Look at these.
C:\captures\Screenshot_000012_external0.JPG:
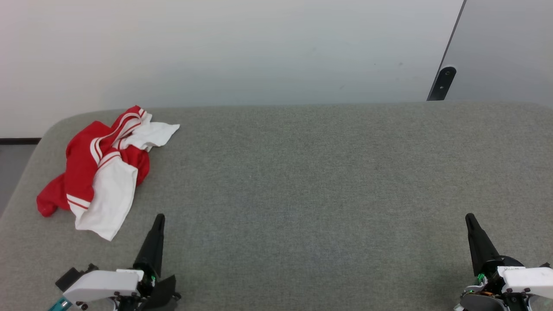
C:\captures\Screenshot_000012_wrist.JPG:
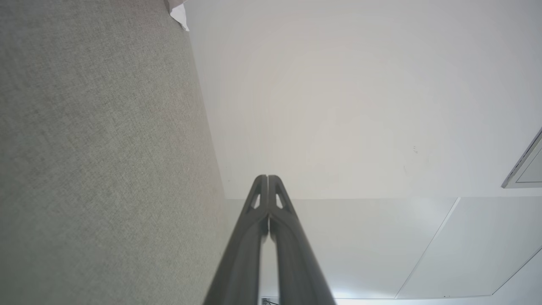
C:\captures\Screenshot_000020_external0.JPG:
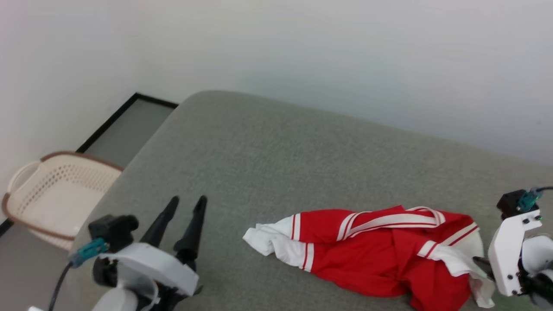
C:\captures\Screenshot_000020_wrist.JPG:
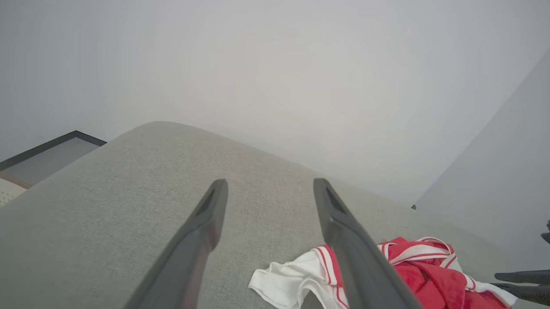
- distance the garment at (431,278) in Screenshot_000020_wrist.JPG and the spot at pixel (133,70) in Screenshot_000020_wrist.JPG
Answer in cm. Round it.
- I'd say 92 centimeters.
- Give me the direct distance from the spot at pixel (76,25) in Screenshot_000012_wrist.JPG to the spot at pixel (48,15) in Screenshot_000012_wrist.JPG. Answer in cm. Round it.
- They're about 2 centimeters apart.
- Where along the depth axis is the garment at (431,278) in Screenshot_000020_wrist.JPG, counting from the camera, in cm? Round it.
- Its depth is about 28 centimeters.
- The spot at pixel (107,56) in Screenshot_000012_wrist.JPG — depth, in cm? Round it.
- Looks like 17 centimeters.
